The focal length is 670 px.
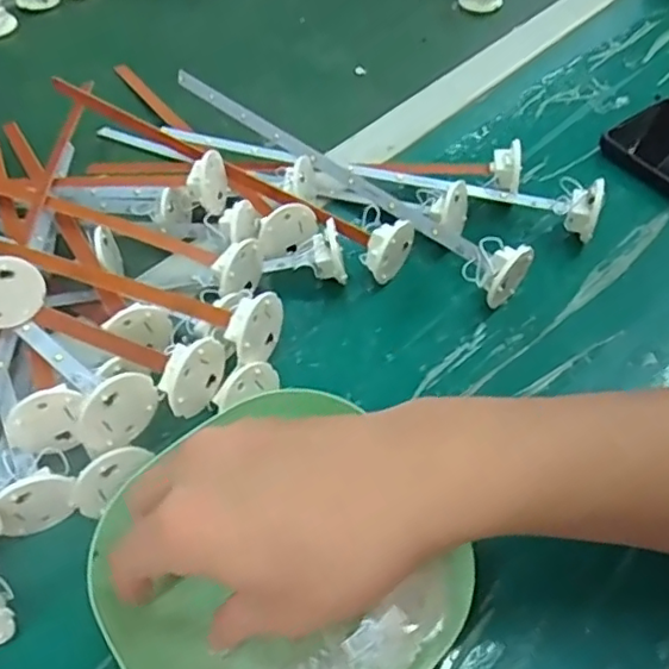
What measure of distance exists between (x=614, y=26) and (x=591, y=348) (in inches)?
14.22

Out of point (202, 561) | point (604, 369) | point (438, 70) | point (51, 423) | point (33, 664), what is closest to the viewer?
point (202, 561)

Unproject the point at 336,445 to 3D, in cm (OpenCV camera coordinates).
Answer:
(0.1, 4.0, 23.9)

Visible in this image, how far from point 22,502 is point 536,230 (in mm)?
331

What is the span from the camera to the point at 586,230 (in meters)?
0.41

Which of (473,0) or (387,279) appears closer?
(387,279)

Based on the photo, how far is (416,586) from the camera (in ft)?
0.92

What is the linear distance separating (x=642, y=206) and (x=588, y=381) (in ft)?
0.51

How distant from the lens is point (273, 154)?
45.0 centimetres

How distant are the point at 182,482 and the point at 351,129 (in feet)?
1.20

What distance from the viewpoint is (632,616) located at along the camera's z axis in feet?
0.95

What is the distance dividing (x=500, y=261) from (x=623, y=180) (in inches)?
6.26

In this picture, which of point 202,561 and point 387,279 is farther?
point 387,279

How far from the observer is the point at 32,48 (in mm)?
634

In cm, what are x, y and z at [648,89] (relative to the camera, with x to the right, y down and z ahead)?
(24.4, -19.0, 52.4)

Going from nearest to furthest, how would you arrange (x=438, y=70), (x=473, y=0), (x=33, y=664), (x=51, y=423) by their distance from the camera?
1. (x=33, y=664)
2. (x=51, y=423)
3. (x=438, y=70)
4. (x=473, y=0)

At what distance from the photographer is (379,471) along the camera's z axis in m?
0.23

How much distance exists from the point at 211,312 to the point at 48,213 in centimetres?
15.8

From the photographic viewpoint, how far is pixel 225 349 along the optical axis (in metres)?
0.33

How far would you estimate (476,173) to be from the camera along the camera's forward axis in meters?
0.44

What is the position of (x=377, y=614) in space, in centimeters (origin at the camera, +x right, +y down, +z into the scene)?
(1.8, 11.6, 27.8)

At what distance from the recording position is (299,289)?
414mm

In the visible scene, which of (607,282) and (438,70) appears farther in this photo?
(438,70)
